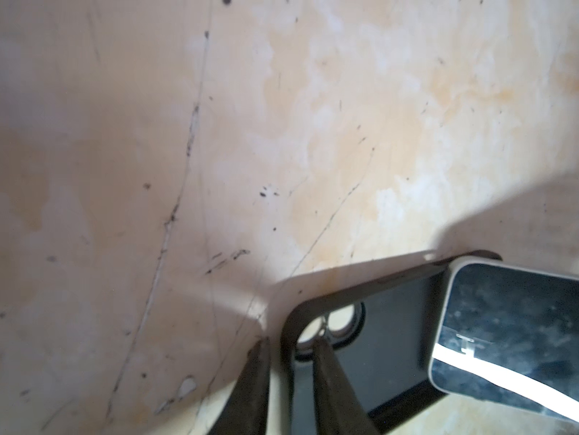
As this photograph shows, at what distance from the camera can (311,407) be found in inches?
4.36

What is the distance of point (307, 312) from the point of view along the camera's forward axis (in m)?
0.10

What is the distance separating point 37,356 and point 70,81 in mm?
70

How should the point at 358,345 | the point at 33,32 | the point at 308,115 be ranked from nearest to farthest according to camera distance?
the point at 33,32
the point at 308,115
the point at 358,345

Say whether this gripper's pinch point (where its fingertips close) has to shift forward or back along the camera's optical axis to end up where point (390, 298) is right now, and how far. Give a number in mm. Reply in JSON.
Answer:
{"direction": "forward", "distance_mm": 27}

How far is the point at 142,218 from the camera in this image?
7.4 cm

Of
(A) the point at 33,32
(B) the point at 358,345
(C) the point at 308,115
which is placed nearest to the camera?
(A) the point at 33,32

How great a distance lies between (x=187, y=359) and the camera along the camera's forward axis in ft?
0.28

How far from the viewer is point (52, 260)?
0.220 ft

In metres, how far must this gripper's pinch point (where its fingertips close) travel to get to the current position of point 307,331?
0.01

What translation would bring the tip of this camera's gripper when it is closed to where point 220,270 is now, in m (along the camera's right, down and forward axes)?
(-0.025, -0.032, -0.008)

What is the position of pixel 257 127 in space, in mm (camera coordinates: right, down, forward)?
(-11, -29, 84)

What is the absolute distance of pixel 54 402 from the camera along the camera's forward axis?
0.07 m

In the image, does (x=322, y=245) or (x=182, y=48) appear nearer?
(x=182, y=48)

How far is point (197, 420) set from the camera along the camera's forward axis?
0.301 ft

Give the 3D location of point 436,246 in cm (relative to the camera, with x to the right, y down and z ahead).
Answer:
(8.2, 1.5, 13.4)

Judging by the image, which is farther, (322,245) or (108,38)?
(322,245)

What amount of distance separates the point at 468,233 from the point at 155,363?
0.17 meters

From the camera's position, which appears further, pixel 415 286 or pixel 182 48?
pixel 415 286

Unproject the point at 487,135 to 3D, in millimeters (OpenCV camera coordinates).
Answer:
(114, -44, 139)

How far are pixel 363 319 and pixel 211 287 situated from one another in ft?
0.24

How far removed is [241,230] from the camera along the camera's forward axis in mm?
87

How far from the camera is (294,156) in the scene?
9.1 cm

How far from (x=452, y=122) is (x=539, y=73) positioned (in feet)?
0.29

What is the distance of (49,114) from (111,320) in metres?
0.06

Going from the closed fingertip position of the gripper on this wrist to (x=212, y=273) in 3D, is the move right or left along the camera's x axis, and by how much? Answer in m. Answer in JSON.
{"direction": "left", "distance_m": 0.027}

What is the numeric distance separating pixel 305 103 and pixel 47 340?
0.10 metres
